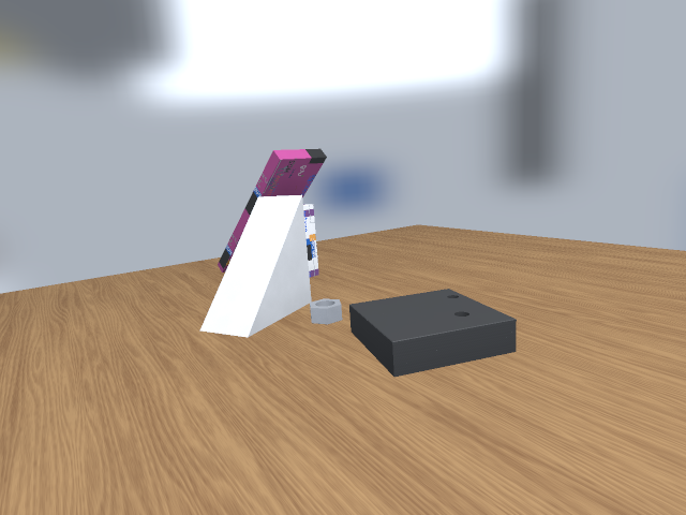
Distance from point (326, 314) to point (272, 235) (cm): 11.2 cm
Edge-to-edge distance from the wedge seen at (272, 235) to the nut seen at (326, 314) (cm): 3.0 cm
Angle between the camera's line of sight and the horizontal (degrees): 11 degrees
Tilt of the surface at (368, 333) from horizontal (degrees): 90 degrees
